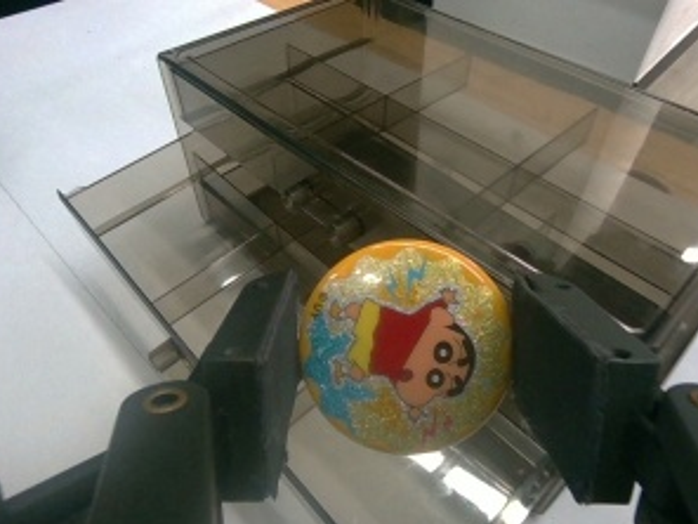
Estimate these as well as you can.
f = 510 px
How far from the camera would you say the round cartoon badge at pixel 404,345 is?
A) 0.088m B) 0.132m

A) 0.088m

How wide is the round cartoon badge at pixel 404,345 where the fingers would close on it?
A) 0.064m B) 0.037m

B) 0.037m

